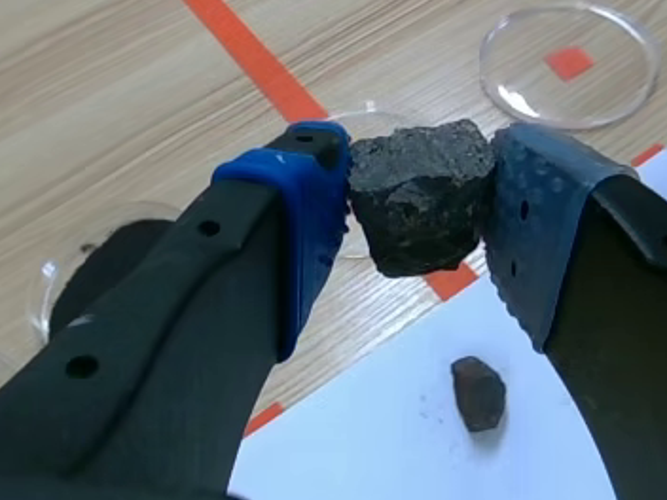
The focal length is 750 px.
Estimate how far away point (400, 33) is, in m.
0.439
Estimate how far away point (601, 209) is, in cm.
10.3
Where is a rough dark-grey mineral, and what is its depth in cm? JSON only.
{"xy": [423, 194], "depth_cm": 12.9}
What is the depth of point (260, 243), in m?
0.106
